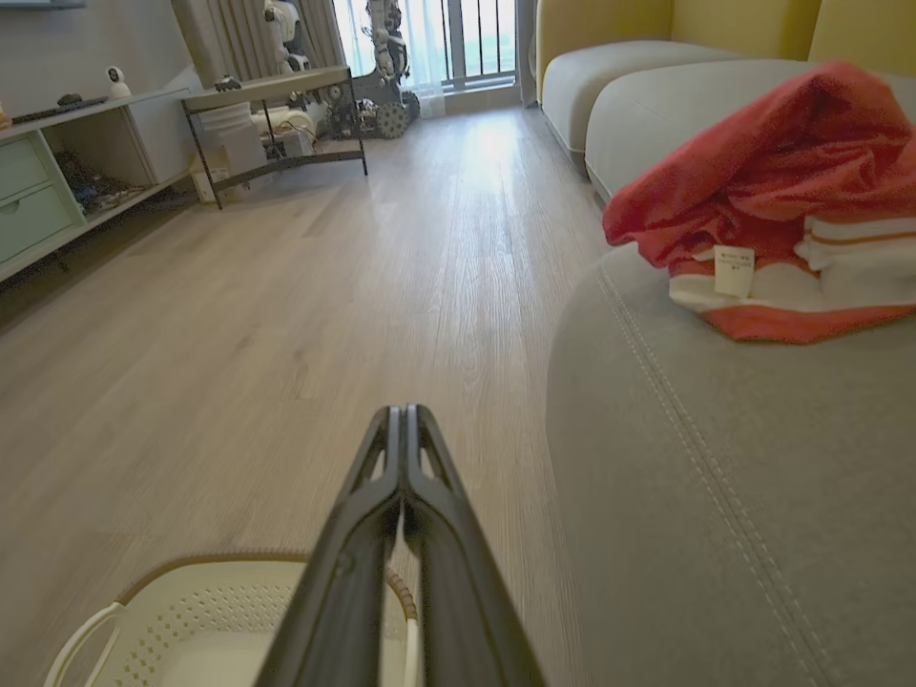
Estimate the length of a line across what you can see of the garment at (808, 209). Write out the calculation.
True size ≈ 14.2 cm
Edge pixels: (795, 78), (821, 338)
Size in the image = √((821 − 795)² + (338 − 78)²) = 261 px
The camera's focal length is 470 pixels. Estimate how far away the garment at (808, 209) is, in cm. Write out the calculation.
Depth = focal length × true size / size in the image = 470 × 14.2 / 261 = 25.6 cm
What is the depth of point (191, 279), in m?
1.572
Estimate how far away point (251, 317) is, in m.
1.262
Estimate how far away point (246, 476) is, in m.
0.776
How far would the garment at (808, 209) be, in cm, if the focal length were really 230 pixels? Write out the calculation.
Depth = focal length × true size / size in the image = 230 × 14.2 / 261 = 12.5 cm
